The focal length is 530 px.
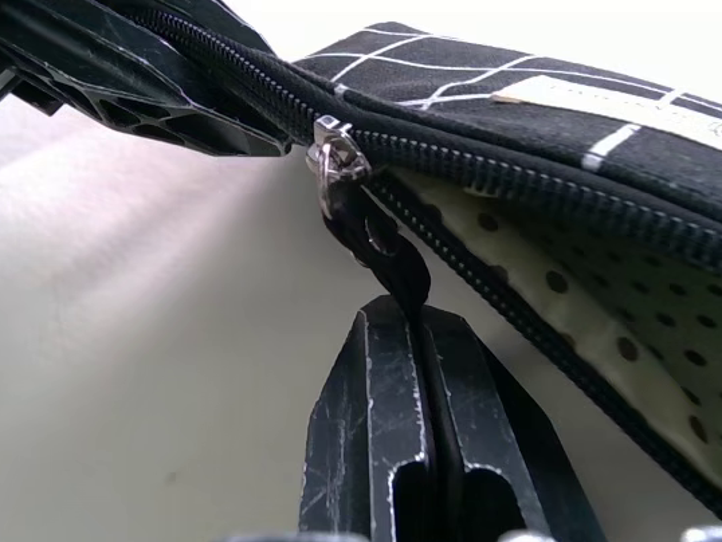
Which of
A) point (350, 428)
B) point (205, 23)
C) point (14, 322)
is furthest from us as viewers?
point (14, 322)

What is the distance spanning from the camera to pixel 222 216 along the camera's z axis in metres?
0.148

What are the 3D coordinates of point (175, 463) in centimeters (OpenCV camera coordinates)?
(-3.8, 3.9, 10.9)

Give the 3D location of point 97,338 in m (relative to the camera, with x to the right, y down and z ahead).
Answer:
(-0.067, 0.017, 0.135)

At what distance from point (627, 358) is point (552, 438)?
1.5cm

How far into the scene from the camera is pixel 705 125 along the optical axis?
0.070m

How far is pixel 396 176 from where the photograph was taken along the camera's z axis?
7.3cm

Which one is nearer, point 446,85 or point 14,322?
point 446,85

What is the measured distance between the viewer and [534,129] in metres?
0.066

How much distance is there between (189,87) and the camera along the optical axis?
0.102 m

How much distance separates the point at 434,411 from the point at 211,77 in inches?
3.04

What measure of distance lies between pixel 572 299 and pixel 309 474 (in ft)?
0.133

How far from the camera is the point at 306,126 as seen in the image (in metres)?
0.078

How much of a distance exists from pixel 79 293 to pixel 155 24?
0.076 m

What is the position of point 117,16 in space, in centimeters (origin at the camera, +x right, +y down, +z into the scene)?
(-5.0, -5.2, 10.7)

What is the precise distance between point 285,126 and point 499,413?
54 millimetres

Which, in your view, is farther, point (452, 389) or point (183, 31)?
point (183, 31)

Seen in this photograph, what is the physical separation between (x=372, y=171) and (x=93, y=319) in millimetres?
101

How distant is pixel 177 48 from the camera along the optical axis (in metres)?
0.104

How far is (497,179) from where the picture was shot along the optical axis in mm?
62

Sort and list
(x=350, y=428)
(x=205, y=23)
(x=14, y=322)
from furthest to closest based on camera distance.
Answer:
(x=14, y=322)
(x=205, y=23)
(x=350, y=428)

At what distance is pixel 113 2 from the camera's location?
0.111 m

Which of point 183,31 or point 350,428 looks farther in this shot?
point 183,31
